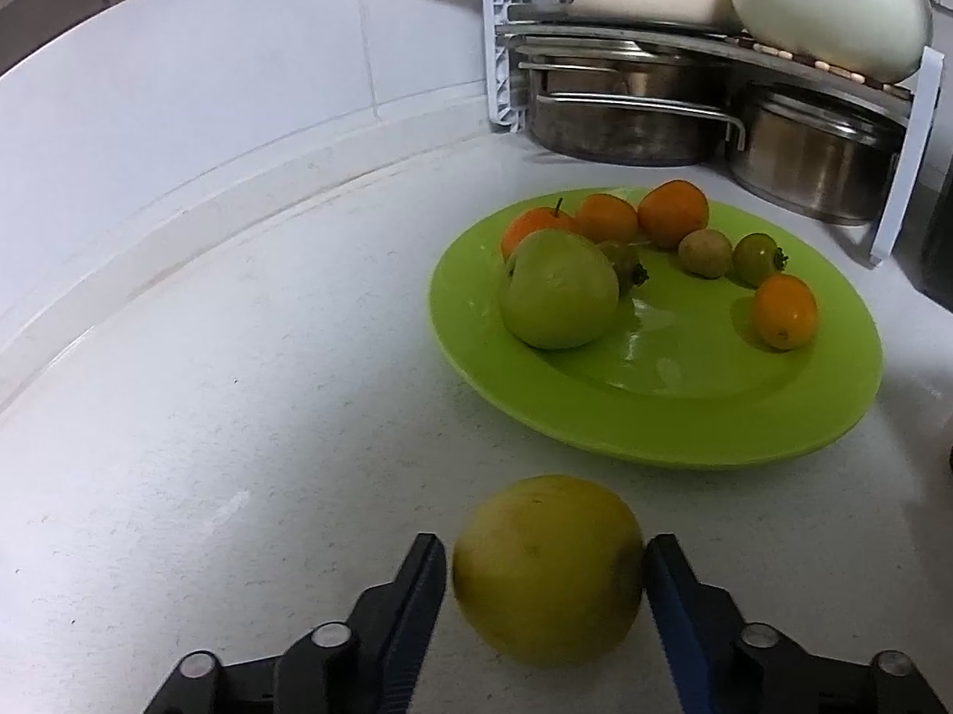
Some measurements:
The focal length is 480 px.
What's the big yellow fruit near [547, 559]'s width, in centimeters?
My estimate is 4.4 centimeters.
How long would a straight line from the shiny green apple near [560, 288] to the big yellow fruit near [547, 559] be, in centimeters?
Approximately 11.0 centimeters.
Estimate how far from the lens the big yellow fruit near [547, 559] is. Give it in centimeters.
The camera is 10.0 centimeters from the big yellow fruit near [547, 559].
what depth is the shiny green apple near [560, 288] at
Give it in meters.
Looks like 0.175 meters.
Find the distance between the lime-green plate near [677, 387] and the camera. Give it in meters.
About 0.188 meters.
